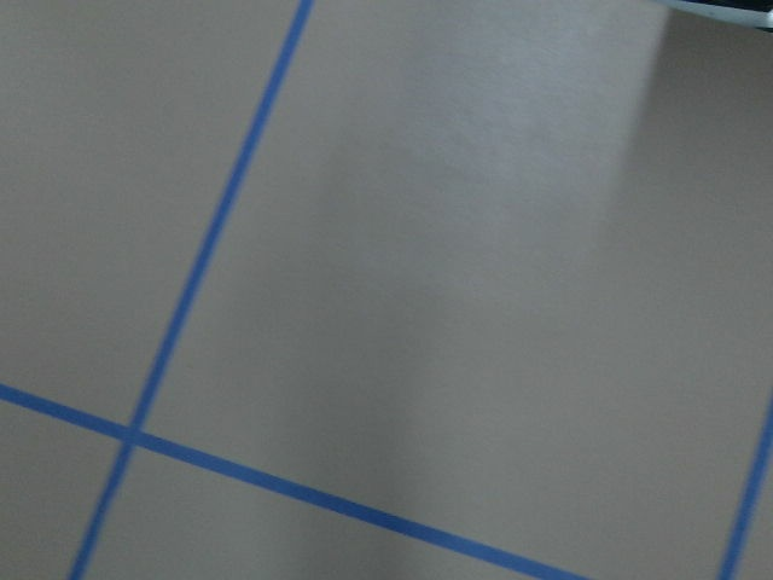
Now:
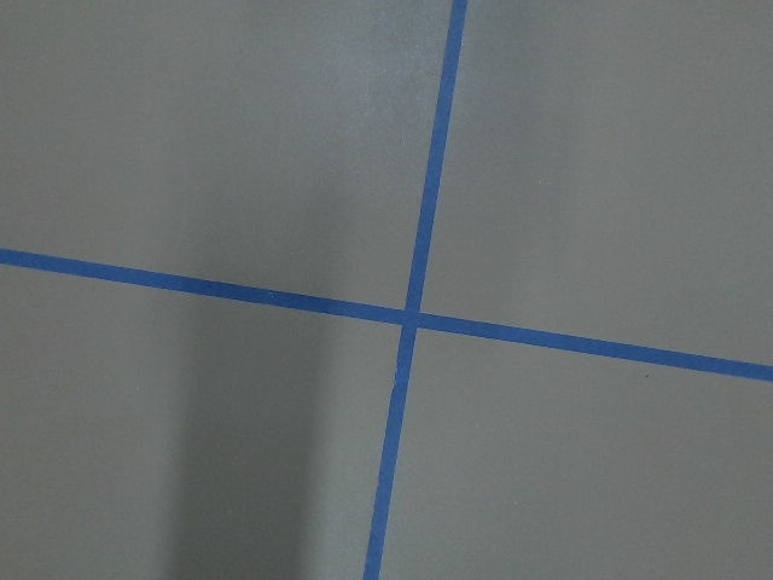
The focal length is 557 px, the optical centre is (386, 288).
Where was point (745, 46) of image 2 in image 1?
out of view
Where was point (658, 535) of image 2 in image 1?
out of view
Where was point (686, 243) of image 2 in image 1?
out of view
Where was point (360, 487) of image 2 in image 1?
out of view
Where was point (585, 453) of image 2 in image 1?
out of view
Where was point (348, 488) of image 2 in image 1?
out of view
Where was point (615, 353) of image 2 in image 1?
out of view
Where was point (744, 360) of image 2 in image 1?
out of view
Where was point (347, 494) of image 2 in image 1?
out of view
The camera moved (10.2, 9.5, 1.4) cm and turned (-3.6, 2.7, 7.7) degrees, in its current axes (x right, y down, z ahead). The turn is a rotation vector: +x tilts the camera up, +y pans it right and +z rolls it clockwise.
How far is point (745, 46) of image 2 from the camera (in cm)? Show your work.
Same point in image 1: out of view, so can't triangulate
Estimated depth: about 38.0 cm
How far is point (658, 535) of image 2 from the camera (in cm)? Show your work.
Same point in image 1: out of view, so can't triangulate
Estimated depth: about 37.0 cm
